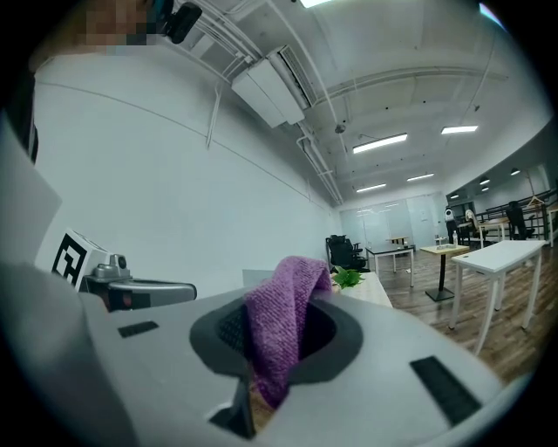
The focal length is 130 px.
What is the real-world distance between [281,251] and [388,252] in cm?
197.0

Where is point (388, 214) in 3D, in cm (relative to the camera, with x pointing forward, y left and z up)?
(442.2, -446.3, 25.2)

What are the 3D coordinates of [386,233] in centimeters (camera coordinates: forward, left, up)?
(443.1, -438.2, -52.7)

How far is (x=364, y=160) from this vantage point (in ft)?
12.853

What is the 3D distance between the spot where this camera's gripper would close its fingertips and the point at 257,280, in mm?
694

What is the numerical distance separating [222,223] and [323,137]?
3.273m

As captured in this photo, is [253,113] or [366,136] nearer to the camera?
[253,113]

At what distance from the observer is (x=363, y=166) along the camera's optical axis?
4.262 meters

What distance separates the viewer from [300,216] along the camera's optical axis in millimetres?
2494

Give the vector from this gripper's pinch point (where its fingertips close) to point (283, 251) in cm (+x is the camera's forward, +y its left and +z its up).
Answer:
(167.9, -7.9, -36.8)

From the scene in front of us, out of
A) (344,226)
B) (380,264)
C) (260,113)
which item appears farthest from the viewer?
(344,226)

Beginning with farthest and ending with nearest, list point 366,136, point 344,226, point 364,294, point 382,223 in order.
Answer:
1. point 344,226
2. point 382,223
3. point 366,136
4. point 364,294

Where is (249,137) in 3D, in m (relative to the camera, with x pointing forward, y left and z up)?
(1.574, 0.387, 1.117)

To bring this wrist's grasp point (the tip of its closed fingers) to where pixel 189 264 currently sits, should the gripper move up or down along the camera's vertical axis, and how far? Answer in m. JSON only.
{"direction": "down", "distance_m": 0.242}

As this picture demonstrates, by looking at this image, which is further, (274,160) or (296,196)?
(296,196)

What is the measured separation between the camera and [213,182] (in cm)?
102.0

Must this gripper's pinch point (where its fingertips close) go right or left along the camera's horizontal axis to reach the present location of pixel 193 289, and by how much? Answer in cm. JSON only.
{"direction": "left", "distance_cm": 10.1}

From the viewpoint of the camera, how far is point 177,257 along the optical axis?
69.2 centimetres

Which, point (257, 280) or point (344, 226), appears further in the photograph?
point (344, 226)

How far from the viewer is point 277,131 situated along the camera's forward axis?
227.7 centimetres

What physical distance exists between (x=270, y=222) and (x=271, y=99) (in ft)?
5.160

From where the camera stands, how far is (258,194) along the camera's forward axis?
153.0 centimetres

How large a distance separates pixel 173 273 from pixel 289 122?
2.215 metres

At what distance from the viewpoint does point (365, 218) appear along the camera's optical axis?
5061mm

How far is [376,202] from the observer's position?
4.779 metres

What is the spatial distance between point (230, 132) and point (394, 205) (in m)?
6.032

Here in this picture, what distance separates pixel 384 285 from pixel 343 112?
373.0cm
